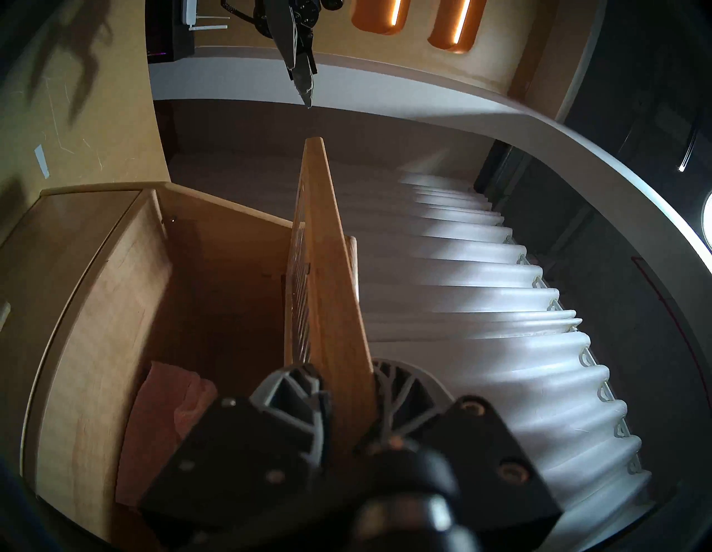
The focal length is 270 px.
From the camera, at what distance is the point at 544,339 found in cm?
154.0

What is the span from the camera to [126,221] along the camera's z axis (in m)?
0.26

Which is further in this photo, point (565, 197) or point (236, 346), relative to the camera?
point (565, 197)

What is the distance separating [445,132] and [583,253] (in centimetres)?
160.2

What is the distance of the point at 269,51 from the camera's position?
1.46m

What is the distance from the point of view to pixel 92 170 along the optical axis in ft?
1.26

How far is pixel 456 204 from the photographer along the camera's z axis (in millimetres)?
2492

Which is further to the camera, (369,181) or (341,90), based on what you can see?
(369,181)

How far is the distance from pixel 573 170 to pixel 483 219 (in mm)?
1104

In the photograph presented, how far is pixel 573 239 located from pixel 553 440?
1.68m

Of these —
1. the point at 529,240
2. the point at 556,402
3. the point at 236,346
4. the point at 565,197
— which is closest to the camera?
the point at 236,346

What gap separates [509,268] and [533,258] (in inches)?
19.28

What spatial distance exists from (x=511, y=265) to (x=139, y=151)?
7.324ft

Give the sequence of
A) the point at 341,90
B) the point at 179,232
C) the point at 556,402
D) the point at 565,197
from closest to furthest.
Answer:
the point at 179,232
the point at 556,402
the point at 341,90
the point at 565,197

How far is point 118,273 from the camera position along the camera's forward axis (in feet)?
0.79

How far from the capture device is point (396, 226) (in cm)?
207.7

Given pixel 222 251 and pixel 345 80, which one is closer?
pixel 222 251

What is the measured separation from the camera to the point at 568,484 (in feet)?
3.11

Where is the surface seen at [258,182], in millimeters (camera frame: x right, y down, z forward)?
(-744, -734, 2112)

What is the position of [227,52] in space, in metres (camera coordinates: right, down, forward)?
(-0.727, -1.303, 1.367)

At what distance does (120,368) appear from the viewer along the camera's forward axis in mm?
241

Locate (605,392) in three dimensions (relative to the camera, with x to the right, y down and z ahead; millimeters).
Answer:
(1527, 710, 1312)

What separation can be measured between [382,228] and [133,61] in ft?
5.73
